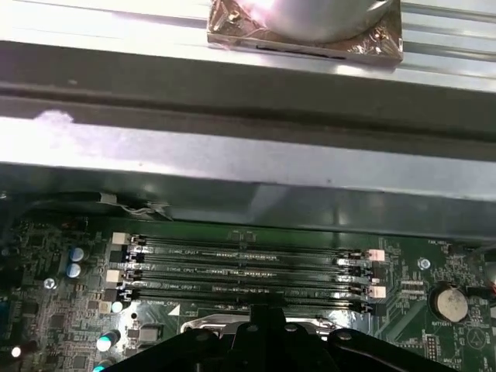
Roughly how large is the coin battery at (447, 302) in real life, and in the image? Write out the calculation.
Actual span ≈ 2.3 cm
Endpoints: (440, 318), (456, 287)
Span in the image = √((456 - 440)² + (318 - 287)²) = 35 px
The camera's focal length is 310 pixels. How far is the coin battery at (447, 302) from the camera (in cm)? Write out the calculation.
Depth = focal length · actual span / span in the image = 310 · 2.3 / 35 = 20.4 cm
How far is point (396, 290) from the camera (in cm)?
19.5
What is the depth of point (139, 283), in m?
0.180
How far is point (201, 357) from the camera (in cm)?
9.8
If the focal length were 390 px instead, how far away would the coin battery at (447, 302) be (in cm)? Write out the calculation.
Depth = focal length · actual span / span in the image = 390 · 2.3 / 35 = 25.6 cm
